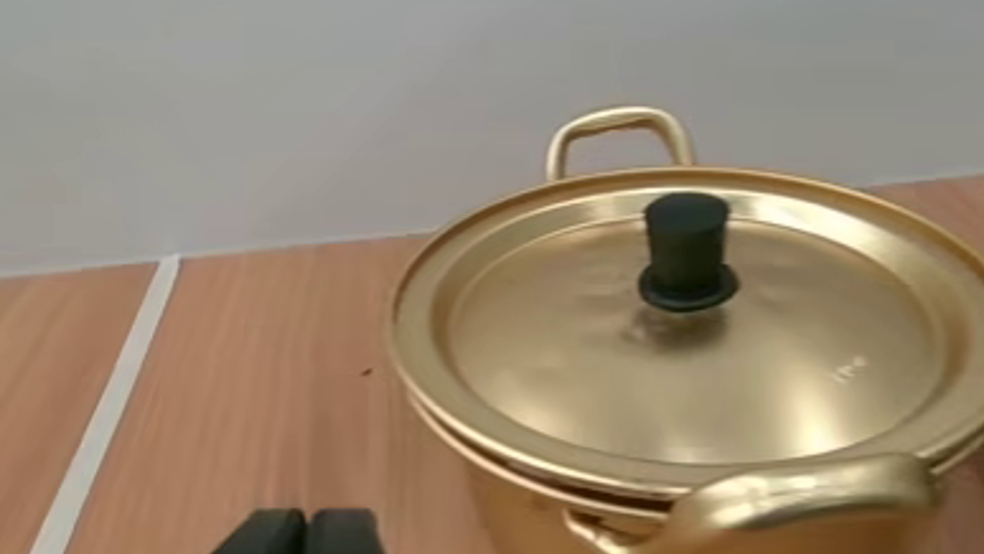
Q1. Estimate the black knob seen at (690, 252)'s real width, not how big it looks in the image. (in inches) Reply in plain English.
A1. The true width of the black knob seen at (690, 252) is 0.8 inches.

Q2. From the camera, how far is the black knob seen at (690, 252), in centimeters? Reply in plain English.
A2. The camera sees the black knob seen at (690, 252) at a depth of 26.1 centimeters.

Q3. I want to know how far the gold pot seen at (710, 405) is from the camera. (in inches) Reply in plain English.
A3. The gold pot seen at (710, 405) lies at roughly 9.5 inches from the camera.

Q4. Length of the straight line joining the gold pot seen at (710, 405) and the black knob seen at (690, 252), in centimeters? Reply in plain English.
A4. The segment joining the gold pot seen at (710, 405) and the black knob seen at (690, 252) has a length of 4.3 centimeters.

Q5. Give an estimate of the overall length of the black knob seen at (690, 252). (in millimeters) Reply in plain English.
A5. The longest visible dimension of the black knob seen at (690, 252) is 32 millimeters.

